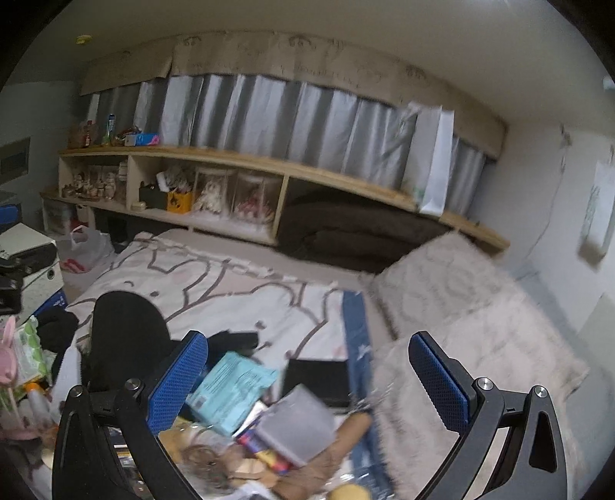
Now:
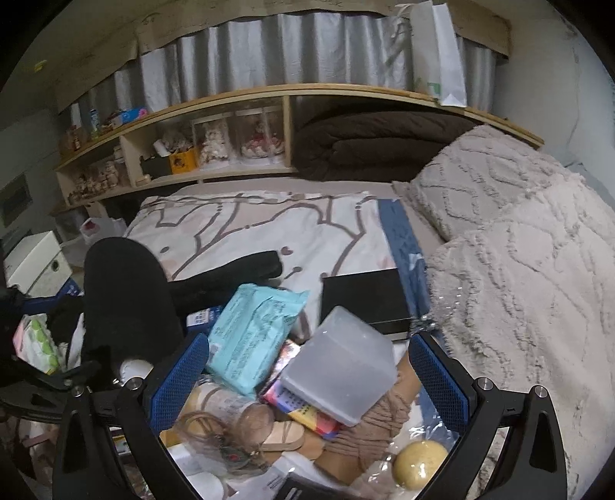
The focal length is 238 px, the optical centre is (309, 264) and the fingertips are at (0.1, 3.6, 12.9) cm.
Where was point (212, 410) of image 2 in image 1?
[203, 444]
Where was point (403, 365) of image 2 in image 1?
[341, 430]
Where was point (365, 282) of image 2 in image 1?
[320, 367]
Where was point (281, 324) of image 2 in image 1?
[257, 390]
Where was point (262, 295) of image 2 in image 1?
[244, 366]
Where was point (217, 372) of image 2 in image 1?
[205, 418]
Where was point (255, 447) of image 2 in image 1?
[231, 472]
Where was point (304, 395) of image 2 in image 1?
[269, 442]
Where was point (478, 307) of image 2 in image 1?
[404, 398]
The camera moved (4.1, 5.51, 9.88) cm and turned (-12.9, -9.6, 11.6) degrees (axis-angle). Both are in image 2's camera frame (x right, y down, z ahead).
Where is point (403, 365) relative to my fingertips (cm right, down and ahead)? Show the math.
Same point in image 1: (341, 430)
Lens distortion: too large to triangulate
Estimated depth ≈ 23.9 cm
Right of the camera ≈ 10.6 cm
Down from the camera ≈ 11.5 cm
Offset = (right, down, depth) − fingertips = (10.6, 11.5, 23.9) − (0.1, 3.6, 12.9) = (10.5, 7.9, 11.0) cm
Between the fingers? no
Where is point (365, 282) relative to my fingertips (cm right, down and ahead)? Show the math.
Same point in image 1: (320, 367)
Lens distortion: too large to triangulate
Estimated depth ≈ 32.1 cm
Right of the camera ≈ 7.7 cm
Down from the camera ≈ 2.5 cm
Offset = (right, down, depth) − fingertips = (7.7, 2.5, 32.1) − (0.1, 3.6, 12.9) = (7.6, -1.1, 19.2) cm
Between the fingers? no
